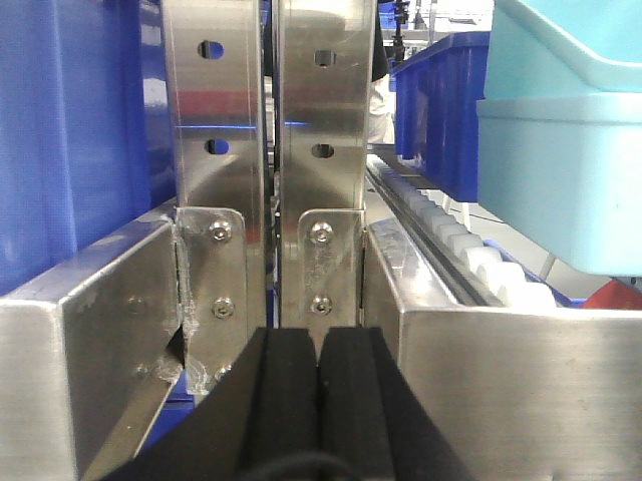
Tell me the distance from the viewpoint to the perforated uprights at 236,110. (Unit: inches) 10.0 in
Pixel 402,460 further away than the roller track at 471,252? no
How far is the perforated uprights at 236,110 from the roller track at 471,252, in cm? 23.0 cm
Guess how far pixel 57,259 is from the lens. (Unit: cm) 23.4 cm
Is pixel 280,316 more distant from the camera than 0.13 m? yes
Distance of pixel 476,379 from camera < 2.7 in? no
